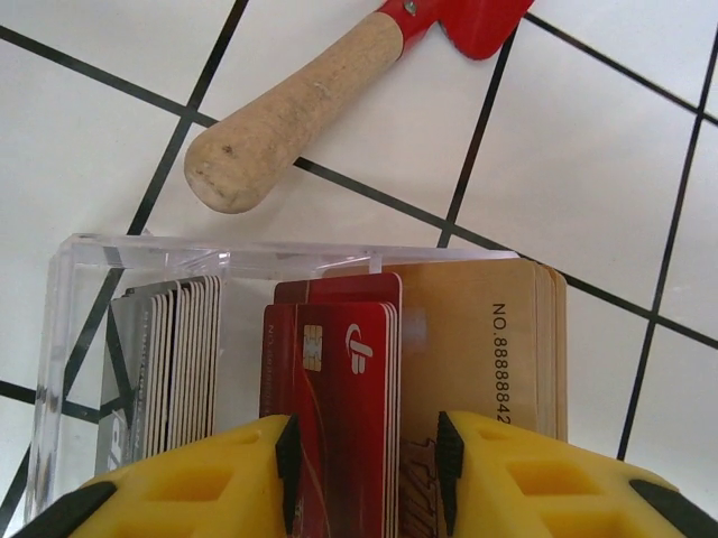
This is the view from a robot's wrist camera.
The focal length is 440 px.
In camera coordinates, the spot at (116,45) has a depth of 14.5 centimetres.
Ranking the spot at (275,474) and the spot at (699,82) by depth, the farther comes out as the spot at (699,82).
In camera coordinates, the spot at (255,512) has a depth of 6.7 centimetres.
